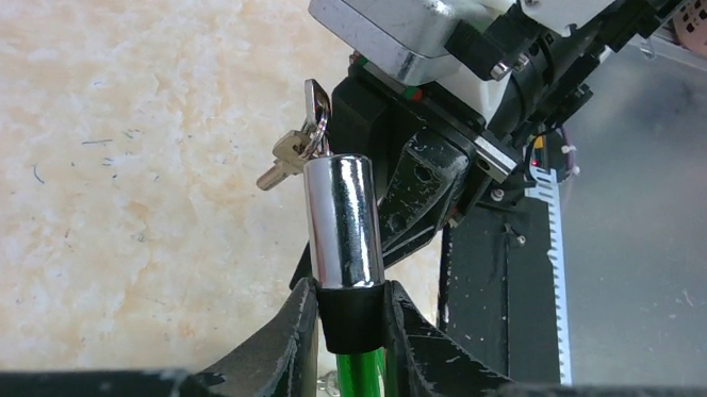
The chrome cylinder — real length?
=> 36 millimetres
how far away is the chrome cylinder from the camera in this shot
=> 119 millimetres
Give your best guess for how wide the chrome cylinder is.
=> 19 millimetres
